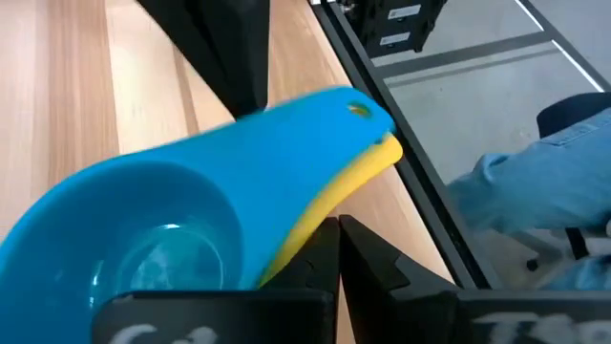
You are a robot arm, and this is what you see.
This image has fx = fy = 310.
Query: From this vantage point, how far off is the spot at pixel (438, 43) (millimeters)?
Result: That's 1235 mm.
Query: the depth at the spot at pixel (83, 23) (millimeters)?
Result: I'd estimate 208 mm.
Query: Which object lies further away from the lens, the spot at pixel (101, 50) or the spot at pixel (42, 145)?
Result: the spot at pixel (101, 50)
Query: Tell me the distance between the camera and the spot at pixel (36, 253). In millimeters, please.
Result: I'd say 88 mm.
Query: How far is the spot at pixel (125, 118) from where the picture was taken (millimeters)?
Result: It's about 174 mm away.
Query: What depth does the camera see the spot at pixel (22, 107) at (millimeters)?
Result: It's 175 mm away.
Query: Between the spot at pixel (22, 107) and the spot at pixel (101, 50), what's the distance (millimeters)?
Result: Somewhere around 56 mm.
